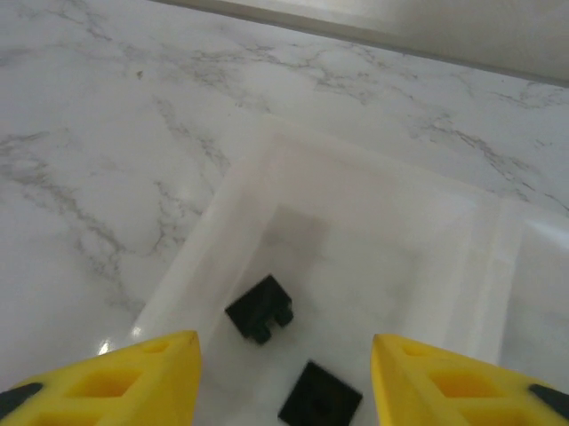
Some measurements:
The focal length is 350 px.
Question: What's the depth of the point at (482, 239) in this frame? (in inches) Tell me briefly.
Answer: Relative to the camera, the point at (482, 239) sits at a depth of 5.9 inches.

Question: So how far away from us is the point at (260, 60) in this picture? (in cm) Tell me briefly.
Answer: In this image, the depth of the point at (260, 60) is roughly 30.4 centimetres.

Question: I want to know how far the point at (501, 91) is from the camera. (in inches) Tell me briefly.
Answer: The camera is separated from the point at (501, 91) by 11.2 inches.

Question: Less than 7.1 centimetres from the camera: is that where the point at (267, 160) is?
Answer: No.

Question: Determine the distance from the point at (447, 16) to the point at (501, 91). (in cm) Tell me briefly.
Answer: The Euclidean distance from the point at (447, 16) to the point at (501, 91) measures 7.8 centimetres.

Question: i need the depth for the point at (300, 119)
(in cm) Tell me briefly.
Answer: Seen from the camera, the point at (300, 119) lies at a depth of 27.6 centimetres.

